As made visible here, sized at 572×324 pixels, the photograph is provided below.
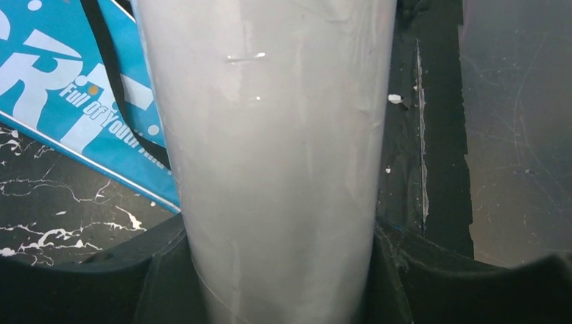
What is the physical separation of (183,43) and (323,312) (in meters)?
0.075

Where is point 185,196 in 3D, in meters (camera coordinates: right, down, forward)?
(-0.025, 0.009, 0.080)

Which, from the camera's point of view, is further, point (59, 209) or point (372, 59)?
point (59, 209)

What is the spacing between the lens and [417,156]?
0.370m

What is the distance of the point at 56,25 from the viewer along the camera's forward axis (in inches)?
14.86

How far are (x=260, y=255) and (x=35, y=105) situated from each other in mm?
390

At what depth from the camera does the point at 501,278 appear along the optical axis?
0.131ft

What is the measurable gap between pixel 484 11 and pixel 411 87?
0.534 feet

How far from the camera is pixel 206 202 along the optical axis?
74mm

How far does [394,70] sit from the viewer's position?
1.309 feet

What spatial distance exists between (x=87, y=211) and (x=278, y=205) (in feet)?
1.115

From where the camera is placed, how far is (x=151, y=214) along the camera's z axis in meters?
0.339

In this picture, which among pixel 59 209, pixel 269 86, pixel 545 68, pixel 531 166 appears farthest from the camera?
pixel 545 68

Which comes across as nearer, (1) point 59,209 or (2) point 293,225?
(2) point 293,225

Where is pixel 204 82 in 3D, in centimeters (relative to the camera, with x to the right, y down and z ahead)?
(-1.6, -1.6, 6.4)

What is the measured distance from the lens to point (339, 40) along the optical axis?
0.063m

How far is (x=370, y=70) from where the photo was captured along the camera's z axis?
6.9 centimetres

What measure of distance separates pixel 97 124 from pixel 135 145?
50 millimetres

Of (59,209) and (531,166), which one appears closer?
(59,209)

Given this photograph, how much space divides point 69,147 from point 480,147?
460 millimetres

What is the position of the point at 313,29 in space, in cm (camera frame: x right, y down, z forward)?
(0.5, -2.5, 6.1)

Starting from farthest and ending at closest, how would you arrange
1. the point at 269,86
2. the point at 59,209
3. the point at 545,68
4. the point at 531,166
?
the point at 545,68, the point at 531,166, the point at 59,209, the point at 269,86

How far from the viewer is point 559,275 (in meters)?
0.032
